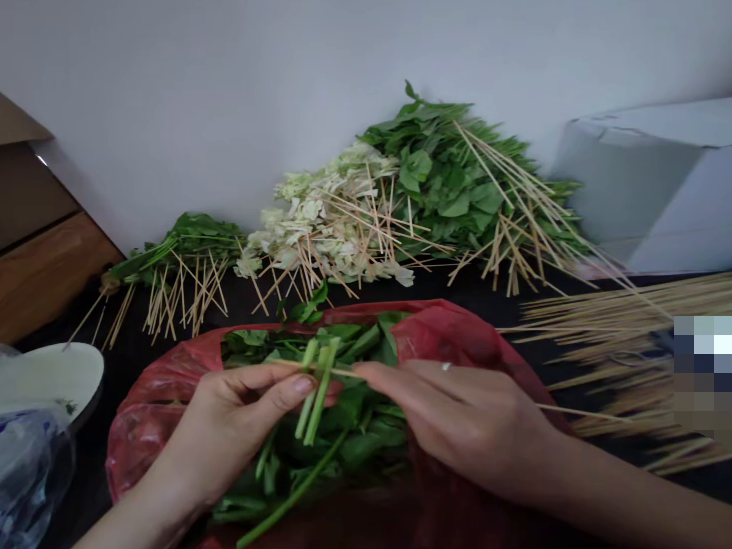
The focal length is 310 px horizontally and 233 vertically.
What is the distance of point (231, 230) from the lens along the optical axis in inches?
22.13

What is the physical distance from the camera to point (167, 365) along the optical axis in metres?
0.27

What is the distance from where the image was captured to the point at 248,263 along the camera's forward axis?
565 mm

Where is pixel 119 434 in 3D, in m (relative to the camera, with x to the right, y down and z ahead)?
(-0.196, 0.173, 0.217)

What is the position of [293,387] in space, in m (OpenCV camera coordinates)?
(-0.047, 0.095, 0.197)

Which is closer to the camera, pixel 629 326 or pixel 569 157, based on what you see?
pixel 629 326

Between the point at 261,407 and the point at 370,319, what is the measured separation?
19.7cm

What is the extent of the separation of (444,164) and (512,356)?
0.37 meters

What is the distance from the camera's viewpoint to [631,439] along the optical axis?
0.33 m

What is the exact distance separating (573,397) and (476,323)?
14.5cm

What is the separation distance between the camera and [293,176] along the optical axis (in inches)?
20.26

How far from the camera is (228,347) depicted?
0.30m

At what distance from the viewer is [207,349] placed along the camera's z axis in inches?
10.91

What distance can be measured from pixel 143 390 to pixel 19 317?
378 mm

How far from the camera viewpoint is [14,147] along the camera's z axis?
0.40 m

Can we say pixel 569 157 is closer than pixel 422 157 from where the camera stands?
No

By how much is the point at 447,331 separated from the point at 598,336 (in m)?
0.22

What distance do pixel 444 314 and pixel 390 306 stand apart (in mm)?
62

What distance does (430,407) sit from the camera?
190 mm

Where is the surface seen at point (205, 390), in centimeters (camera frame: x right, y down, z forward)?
(-10.4, 10.1, 18.9)
